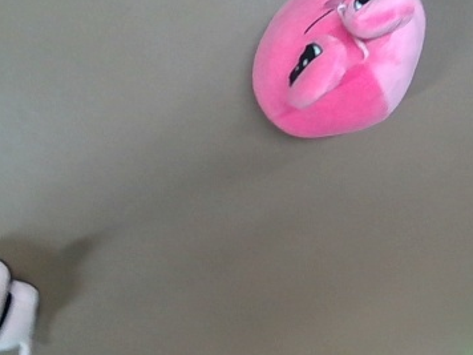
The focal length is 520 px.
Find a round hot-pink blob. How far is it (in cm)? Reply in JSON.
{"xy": [339, 53], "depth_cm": 41.5}
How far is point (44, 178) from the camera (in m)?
0.638
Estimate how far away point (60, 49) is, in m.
0.581
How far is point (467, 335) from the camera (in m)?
0.743
